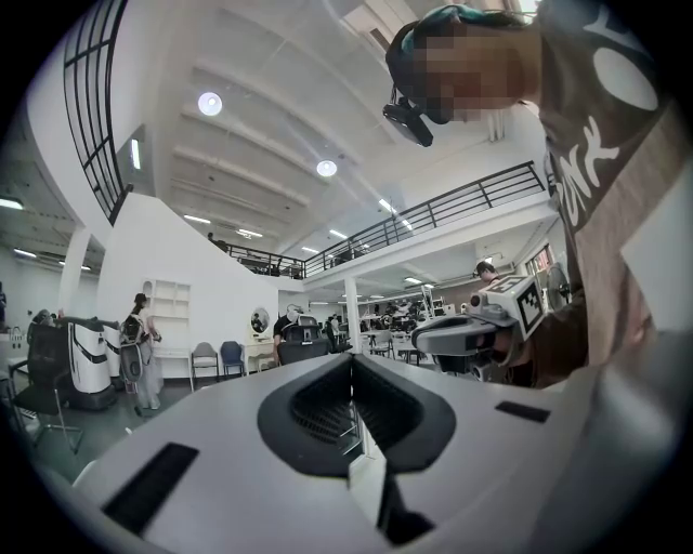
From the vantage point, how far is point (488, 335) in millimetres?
168

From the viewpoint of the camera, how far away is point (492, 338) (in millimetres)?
169
